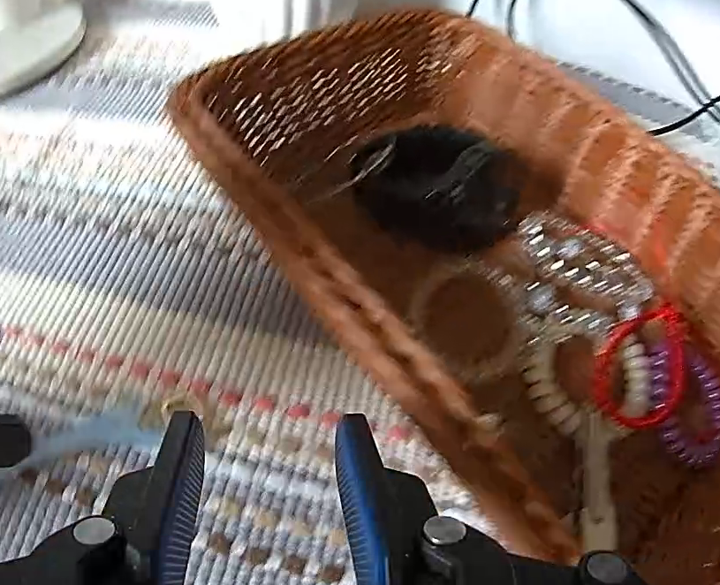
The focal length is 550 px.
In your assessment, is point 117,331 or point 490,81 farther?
point 490,81

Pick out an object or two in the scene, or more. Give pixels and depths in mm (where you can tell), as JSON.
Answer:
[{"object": "purple coil band", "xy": [693, 398]}, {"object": "red cord bracelet", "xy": [640, 376]}, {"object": "strap", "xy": [98, 433], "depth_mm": 181}]

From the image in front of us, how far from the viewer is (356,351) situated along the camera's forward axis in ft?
0.489

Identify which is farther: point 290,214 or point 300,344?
point 300,344

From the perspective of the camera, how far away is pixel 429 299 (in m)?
0.210

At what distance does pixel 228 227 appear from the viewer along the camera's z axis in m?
0.251

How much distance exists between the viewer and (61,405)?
7.31 inches

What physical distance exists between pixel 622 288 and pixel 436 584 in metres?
0.188

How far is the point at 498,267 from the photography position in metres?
0.219

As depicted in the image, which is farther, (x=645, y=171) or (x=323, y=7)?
(x=323, y=7)

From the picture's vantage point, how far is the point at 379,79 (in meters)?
0.278

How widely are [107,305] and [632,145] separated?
10.14 inches

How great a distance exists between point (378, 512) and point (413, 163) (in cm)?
18.5

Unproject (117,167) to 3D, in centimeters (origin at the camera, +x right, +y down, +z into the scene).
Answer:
(-13.0, -6.9, 26.8)

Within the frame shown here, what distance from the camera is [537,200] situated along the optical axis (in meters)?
0.269

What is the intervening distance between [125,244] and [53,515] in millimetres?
130

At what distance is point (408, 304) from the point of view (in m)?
0.208

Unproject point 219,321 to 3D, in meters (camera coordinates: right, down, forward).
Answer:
(-0.058, 0.012, 0.220)
